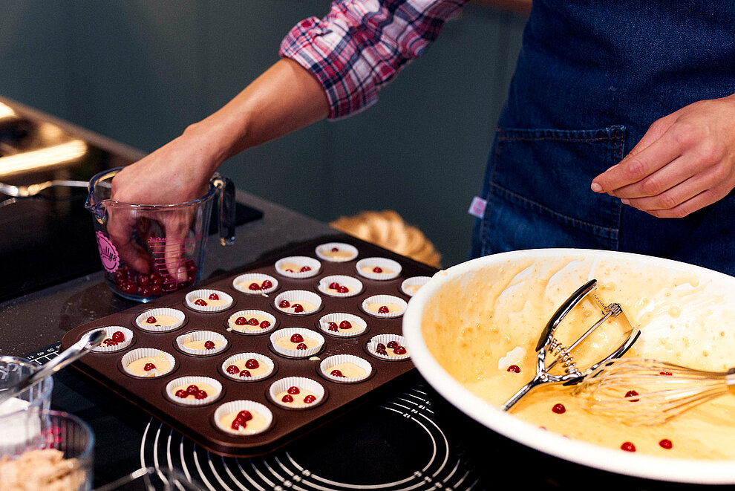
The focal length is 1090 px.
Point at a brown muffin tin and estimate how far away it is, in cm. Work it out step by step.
Location: (260, 345)
Endpoints: (85, 375), (433, 271)
Span in the image = sqrt((433 - 85)^2 + (375 - 271)^2) = 363 px
Real span: about 34.3 cm
Depth = focal length * real span / span in the image = 1090 * 34.3 / 363 = 103.0 cm
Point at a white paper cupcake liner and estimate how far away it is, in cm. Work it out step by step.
Location: (240, 408)
Endpoints: (214, 415), (272, 417)
Span in the image = sqrt((272 - 214)^2 + (417 - 415)^2) = 58 px
Real span: about 5.2 cm
Depth = focal length * real span / span in the image = 1090 * 5.2 / 58 = 97.7 cm
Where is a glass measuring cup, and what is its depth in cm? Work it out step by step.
Location: (156, 238)
Endpoints: (98, 248), (233, 224)
Span in the image = sqrt((233 - 98)^2 + (248 - 224)^2) = 137 px
Real span: about 14.6 cm
Depth = focal length * real span / span in the image = 1090 * 14.6 / 137 = 116.2 cm
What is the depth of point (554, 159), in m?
1.265
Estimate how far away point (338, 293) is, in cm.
119.3
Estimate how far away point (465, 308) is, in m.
1.015
